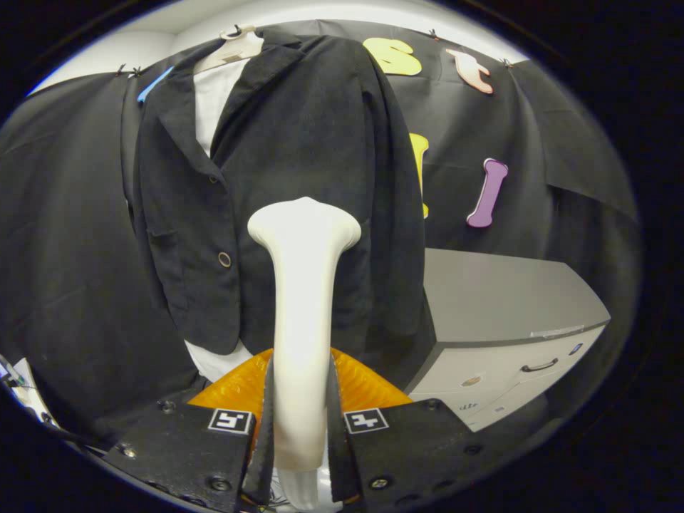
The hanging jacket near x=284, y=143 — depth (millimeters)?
228 millimeters
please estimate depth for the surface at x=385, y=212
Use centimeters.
28.4 centimeters
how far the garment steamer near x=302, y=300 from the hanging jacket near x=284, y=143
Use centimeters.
20.8 centimeters
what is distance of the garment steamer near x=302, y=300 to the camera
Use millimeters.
129 millimeters
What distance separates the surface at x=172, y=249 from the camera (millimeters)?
280 millimeters
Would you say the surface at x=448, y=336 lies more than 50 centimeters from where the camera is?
no
